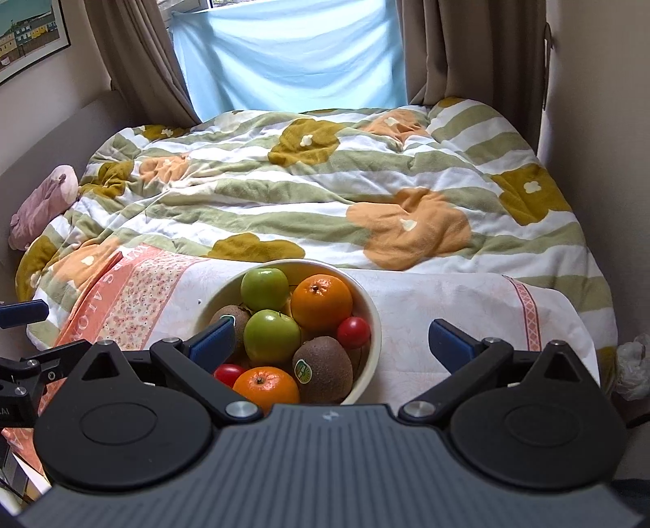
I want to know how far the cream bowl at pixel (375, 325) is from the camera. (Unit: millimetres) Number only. 277
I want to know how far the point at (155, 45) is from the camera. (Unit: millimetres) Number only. 1082
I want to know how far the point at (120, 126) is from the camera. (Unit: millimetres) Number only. 1282
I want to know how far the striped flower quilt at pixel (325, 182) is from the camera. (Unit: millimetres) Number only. 819
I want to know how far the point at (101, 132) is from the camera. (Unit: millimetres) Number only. 1156
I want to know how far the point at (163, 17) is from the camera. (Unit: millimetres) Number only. 1071
